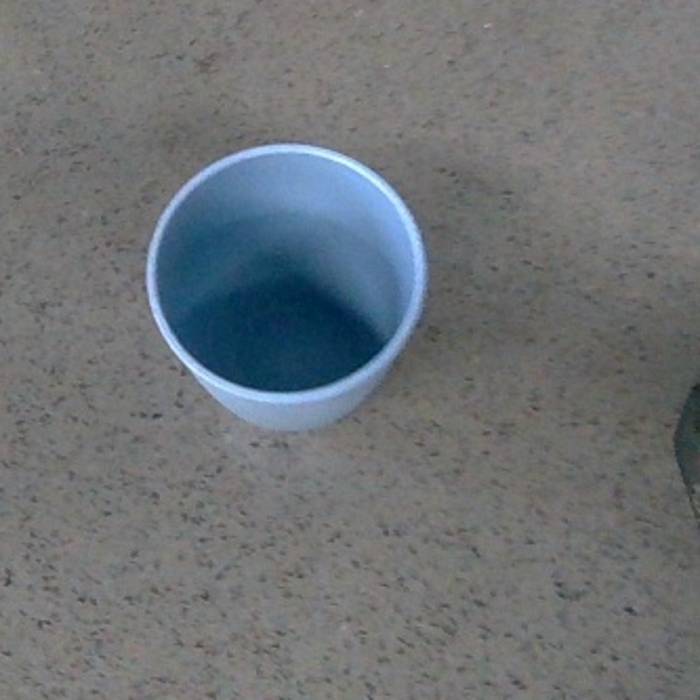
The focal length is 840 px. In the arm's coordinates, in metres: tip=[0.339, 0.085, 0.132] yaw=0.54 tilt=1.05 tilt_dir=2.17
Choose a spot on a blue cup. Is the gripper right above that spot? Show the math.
Blue cup: pixel (284, 257)
Going straight down, the gripper lands at: (324, 613)
Error right in the picture ≈ -0.010 m
Error up in the picture ≈ 0.114 m
Picture right, in the arm's axes = (cos(yaw), sin(yaw)) = (cos(0.54), sin(0.54)) = (0.858, 0.514)
Picture up, in the arm's axes = (-sin(yaw), cos(yaw)) = (-0.514, 0.858)
Move = error right × picture right + error up × picture up = -0.010 × (0.858, 0.514) + 0.114 × (-0.514, 0.858) = (-0.067, 0.093) m
Goal = tip + move = (0.339, 0.085) + (-0.067, 0.093) = (0.272, 0.178) m
Distance to move = √((-0.067)² + 0.093²) = 0.115 m
Lined up (within 0.02 m)? 0.115 ≥ 0.02, so no
